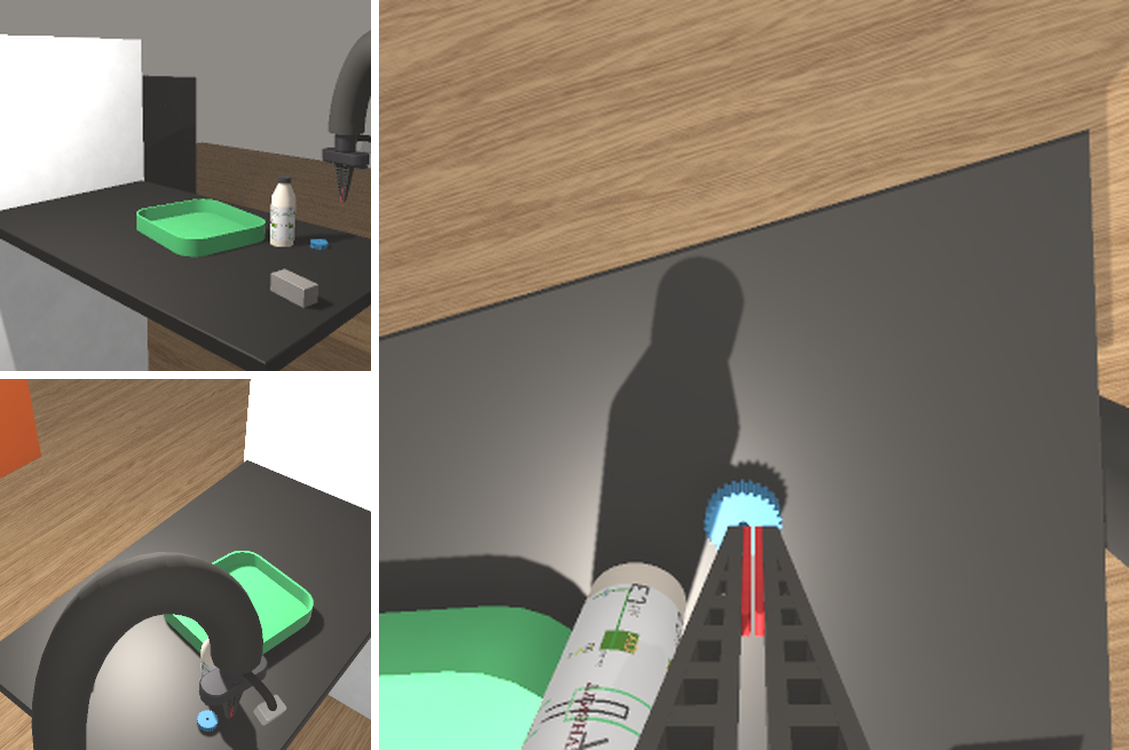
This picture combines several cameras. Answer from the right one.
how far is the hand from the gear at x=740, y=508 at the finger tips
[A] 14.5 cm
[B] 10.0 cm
B
